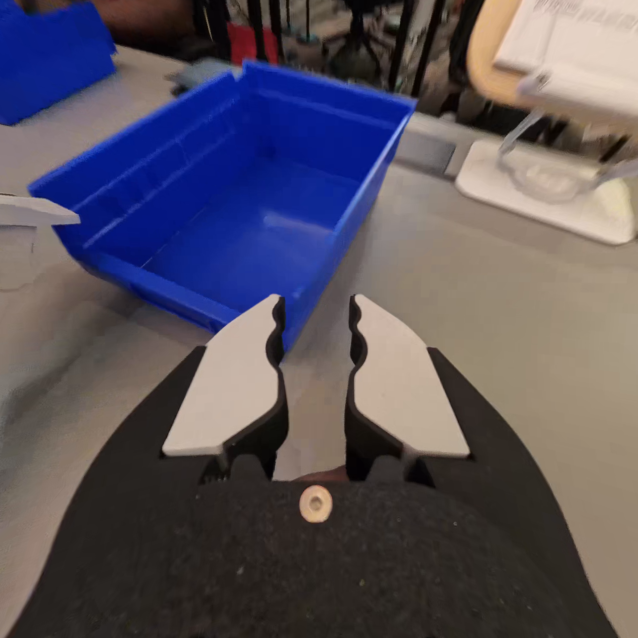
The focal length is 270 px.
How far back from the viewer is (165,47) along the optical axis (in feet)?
2.58

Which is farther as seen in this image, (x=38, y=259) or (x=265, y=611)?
(x=38, y=259)

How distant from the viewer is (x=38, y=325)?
0.24 meters

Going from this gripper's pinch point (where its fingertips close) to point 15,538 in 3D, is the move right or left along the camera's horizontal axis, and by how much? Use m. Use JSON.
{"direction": "left", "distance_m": 0.192}

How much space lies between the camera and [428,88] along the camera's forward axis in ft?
7.21

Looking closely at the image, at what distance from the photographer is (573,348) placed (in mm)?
260

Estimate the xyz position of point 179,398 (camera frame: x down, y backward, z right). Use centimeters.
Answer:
(2.2, -7.4, -3.8)

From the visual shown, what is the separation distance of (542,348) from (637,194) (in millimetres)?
354

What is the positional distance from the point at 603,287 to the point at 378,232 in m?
0.26

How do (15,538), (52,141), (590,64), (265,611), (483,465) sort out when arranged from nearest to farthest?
(265,611)
(483,465)
(15,538)
(590,64)
(52,141)

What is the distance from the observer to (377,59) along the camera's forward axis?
216.9 centimetres

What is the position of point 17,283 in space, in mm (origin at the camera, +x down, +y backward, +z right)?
(-23, -179, -202)

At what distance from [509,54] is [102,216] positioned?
0.40 meters

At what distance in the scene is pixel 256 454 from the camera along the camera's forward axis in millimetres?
71

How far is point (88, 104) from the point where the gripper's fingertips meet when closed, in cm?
68.2

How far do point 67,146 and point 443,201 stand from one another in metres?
0.56

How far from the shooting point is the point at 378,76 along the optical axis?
2225 mm

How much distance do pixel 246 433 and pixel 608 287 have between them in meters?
0.42

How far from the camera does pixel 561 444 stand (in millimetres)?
215

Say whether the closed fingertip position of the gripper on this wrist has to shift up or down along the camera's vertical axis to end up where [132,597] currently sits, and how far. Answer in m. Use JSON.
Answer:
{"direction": "down", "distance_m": 0.051}

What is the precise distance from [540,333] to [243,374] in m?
0.31

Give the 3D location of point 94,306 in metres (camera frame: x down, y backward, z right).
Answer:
(-0.012, -0.258, -0.216)

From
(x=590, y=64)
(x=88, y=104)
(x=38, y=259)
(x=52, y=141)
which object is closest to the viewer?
(x=590, y=64)

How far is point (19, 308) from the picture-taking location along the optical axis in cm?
25.3

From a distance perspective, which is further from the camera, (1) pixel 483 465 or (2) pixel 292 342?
(2) pixel 292 342

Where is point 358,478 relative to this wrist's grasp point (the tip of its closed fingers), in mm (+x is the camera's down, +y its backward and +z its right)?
(126, -51, 29)

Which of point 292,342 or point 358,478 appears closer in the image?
point 358,478
